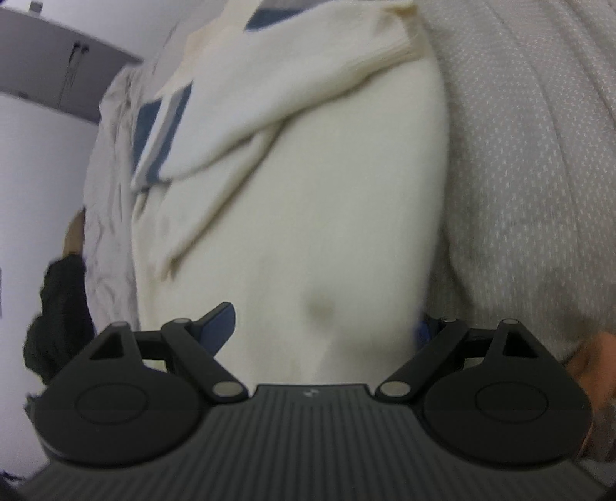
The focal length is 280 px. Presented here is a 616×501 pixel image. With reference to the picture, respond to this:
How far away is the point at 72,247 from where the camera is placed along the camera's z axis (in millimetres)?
770

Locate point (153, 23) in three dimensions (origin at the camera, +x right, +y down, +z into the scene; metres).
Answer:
(-0.746, -1.018, 0.889)

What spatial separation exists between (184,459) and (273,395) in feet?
0.081

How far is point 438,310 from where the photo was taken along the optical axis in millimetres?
151

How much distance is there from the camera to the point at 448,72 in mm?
165

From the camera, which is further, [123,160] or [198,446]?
[123,160]

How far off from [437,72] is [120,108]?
2.758ft

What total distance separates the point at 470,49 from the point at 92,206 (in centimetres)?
99.3

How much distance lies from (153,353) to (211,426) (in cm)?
4.9

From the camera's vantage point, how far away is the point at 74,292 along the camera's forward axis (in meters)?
0.591

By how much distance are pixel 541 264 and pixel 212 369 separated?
158mm

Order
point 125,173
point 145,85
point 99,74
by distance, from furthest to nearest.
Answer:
point 99,74 > point 145,85 > point 125,173

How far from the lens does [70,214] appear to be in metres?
1.502

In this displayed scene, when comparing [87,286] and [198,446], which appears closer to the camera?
[198,446]

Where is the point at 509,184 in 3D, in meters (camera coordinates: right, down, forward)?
(0.113, -0.032, 0.134)

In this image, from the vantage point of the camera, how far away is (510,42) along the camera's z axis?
136 millimetres

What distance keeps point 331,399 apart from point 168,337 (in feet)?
0.178

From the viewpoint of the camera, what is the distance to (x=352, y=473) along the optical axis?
0.116 feet

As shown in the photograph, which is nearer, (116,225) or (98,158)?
(116,225)

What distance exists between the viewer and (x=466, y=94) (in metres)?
0.156

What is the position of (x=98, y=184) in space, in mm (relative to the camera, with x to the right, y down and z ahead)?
(-657, -172, 688)

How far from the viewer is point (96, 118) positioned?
154.0 cm

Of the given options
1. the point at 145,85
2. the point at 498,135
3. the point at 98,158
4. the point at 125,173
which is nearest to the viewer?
the point at 498,135
